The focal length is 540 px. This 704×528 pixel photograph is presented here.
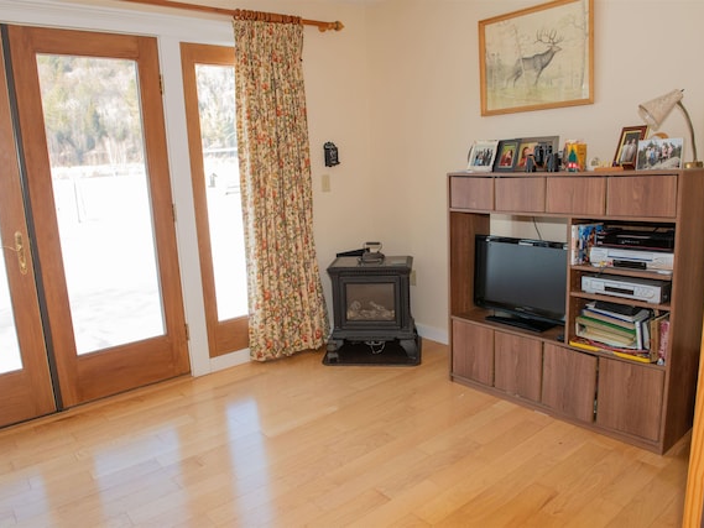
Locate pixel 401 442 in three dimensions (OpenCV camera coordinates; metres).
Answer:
(0.25, 0.91, 2.73)

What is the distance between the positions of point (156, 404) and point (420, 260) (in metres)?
2.15

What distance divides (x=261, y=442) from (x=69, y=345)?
4.41 ft

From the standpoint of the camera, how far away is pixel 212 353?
12.3 feet

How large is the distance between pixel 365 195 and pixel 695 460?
3.32 meters

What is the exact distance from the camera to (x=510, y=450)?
2611mm

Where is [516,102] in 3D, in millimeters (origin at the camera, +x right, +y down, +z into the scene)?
(1020, -1005, 3318)

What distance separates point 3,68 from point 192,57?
3.46 feet

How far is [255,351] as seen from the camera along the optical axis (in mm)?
3832

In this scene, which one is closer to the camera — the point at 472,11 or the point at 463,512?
the point at 463,512

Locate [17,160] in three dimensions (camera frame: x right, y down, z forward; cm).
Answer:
(-180, -56, 291)

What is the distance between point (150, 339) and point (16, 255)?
0.93 metres

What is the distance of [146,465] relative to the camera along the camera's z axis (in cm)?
262

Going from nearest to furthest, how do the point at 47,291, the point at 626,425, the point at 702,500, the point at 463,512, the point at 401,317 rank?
the point at 702,500 → the point at 463,512 → the point at 626,425 → the point at 47,291 → the point at 401,317

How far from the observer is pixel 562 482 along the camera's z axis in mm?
2336

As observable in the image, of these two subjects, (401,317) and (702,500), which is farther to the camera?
(401,317)

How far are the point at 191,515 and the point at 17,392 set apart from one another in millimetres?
1508

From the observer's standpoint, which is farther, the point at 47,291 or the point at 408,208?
the point at 408,208

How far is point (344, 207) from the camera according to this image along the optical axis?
427 cm

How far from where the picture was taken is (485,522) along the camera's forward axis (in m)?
2.10

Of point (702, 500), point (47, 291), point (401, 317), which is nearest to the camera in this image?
point (702, 500)

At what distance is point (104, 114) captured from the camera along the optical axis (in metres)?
3.18

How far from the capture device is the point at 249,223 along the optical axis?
367 centimetres
